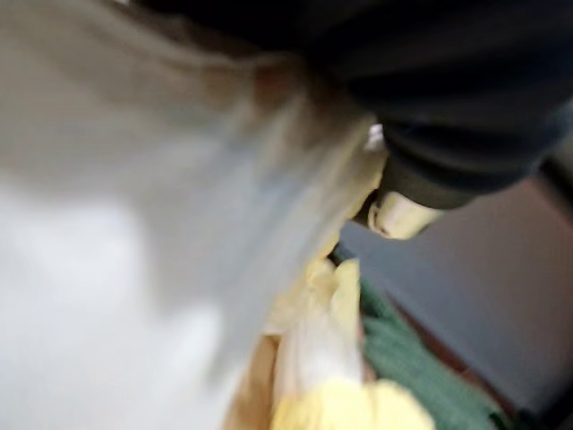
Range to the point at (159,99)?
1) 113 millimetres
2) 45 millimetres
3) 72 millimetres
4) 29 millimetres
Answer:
3
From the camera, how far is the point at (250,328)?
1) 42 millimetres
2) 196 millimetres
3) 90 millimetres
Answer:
3
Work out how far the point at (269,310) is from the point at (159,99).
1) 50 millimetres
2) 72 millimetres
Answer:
2
